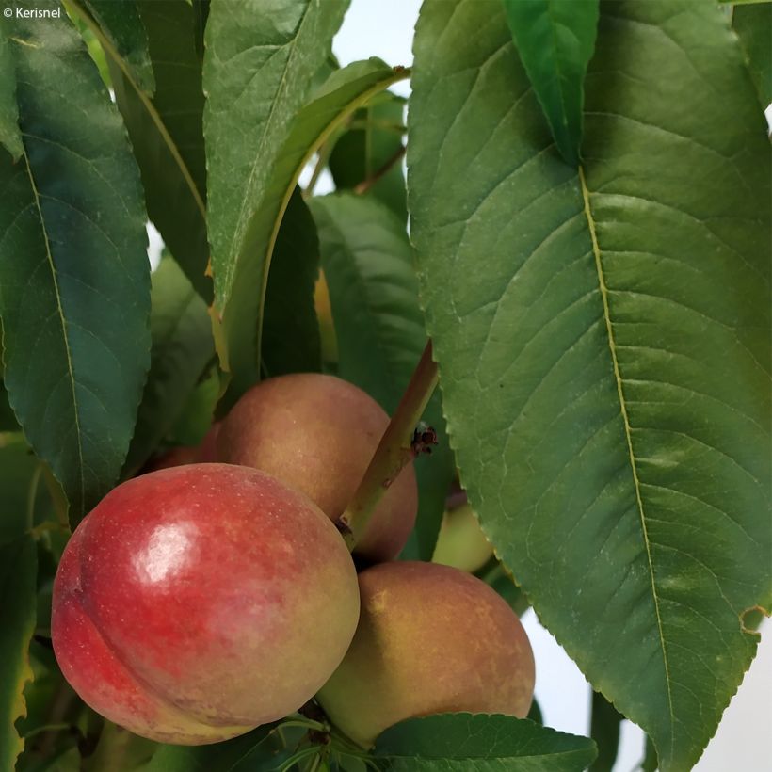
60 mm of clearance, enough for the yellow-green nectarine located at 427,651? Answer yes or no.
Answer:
Yes.
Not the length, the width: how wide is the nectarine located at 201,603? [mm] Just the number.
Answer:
59
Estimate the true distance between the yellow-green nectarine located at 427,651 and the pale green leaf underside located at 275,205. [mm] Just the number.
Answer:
109
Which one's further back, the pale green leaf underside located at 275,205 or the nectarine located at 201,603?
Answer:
pale green leaf underside
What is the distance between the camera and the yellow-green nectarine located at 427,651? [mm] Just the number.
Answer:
321
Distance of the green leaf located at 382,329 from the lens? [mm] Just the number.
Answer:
423
